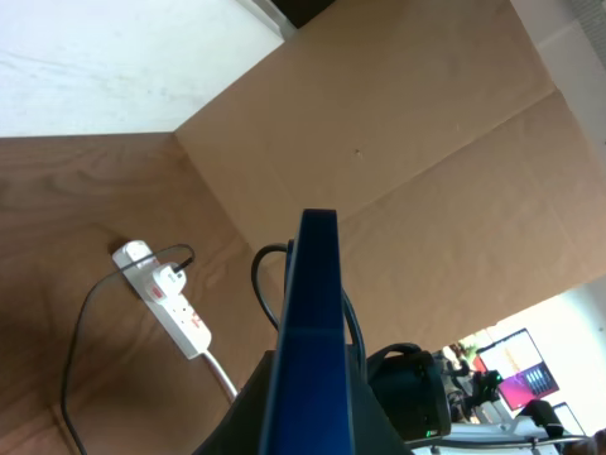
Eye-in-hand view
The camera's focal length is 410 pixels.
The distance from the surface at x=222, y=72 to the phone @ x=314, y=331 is 859mm.
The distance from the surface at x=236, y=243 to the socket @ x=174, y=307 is 376mm.
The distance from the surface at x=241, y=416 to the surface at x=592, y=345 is 4234mm.
